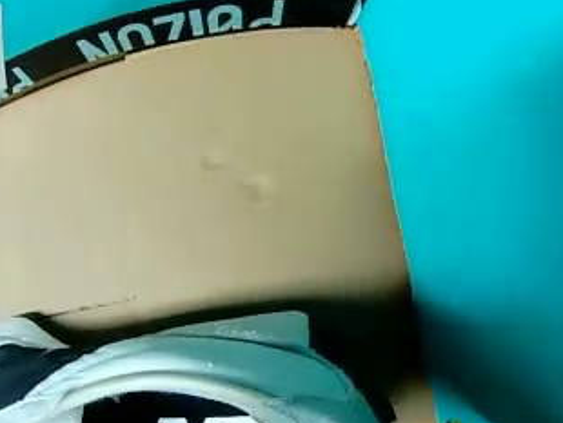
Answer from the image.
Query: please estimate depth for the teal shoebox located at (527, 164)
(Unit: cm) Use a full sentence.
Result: The depth of the teal shoebox located at (527, 164) is 8.7 centimetres.
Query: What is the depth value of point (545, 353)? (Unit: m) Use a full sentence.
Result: The estimated depth of point (545, 353) from the camera is 0.083 metres.
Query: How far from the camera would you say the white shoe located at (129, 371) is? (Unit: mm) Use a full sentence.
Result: Relative to the camera, the white shoe located at (129, 371) sits at a depth of 93 millimetres.
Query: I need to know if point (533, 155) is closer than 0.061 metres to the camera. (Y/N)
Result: N
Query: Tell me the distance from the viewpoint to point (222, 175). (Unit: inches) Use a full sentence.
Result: Point (222, 175) has a depth from the camera of 7.6 inches.
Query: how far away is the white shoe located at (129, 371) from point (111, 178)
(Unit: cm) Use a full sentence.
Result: In the real scene, point (111, 178) and the white shoe located at (129, 371) are separated by 12.5 centimetres, point to point.
